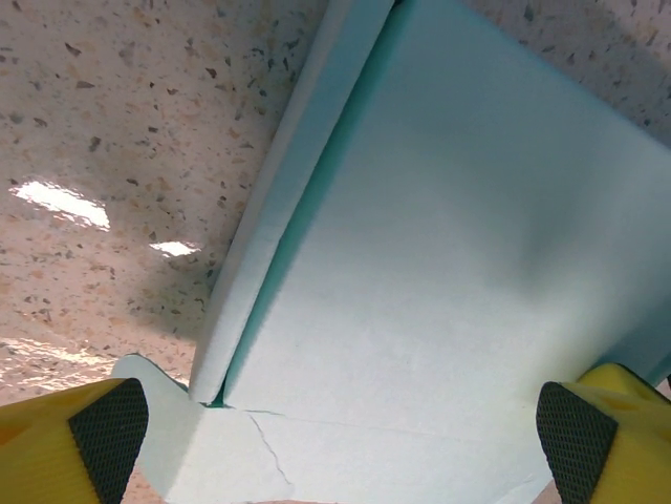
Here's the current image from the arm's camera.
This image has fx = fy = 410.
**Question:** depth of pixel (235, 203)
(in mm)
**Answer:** about 121 mm

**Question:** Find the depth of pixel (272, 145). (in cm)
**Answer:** about 10.9 cm

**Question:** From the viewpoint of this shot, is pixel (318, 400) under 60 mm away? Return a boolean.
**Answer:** false

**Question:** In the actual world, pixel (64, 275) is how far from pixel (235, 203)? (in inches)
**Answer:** about 2.2 in

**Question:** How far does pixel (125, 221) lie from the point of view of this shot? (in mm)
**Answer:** about 116 mm

